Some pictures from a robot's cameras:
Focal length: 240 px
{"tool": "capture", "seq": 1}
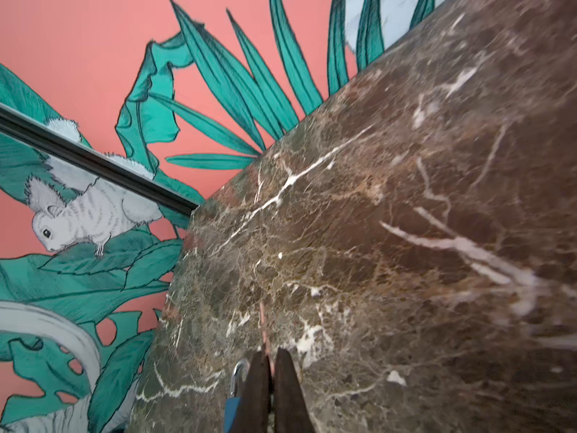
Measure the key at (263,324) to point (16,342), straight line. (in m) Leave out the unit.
0.44
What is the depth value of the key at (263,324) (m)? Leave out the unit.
0.22
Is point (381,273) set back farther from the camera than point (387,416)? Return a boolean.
true
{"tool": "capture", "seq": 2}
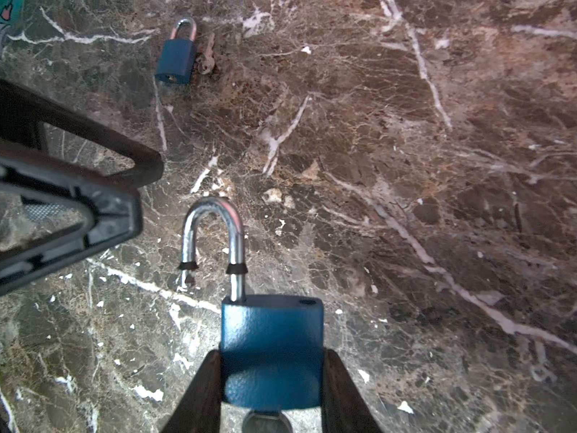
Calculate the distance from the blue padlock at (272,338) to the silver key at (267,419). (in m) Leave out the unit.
0.03
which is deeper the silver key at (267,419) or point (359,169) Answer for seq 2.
point (359,169)
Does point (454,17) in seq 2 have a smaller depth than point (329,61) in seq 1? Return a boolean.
true
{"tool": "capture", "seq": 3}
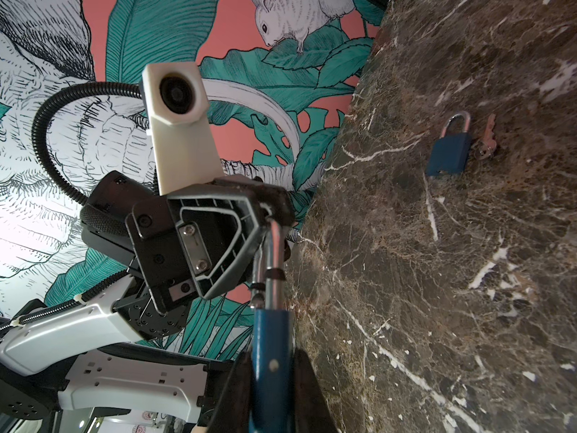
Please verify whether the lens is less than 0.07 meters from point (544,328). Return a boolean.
false
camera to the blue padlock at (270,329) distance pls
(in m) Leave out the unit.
0.07
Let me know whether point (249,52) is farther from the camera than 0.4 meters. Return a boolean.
true
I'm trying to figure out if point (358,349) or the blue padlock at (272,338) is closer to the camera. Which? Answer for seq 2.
blue padlock at (272,338)
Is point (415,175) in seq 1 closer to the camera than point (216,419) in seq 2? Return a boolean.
false
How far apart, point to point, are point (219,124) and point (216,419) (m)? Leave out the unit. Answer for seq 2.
0.21
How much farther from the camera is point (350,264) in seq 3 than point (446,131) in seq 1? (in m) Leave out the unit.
0.22
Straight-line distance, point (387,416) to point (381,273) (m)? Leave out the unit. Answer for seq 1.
0.07
